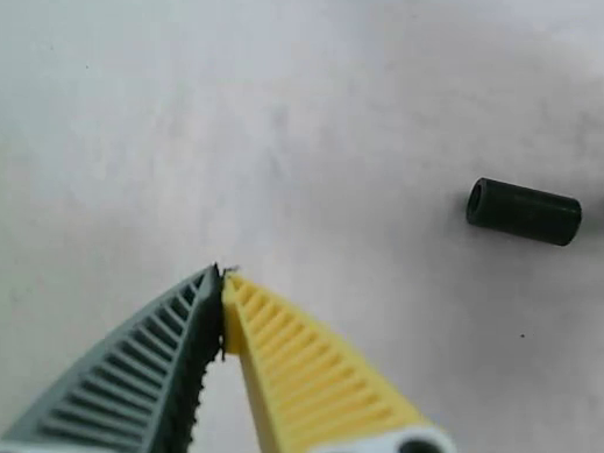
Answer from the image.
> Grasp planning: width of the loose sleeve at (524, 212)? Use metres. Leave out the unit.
0.017
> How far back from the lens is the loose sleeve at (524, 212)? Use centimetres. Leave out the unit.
18.6
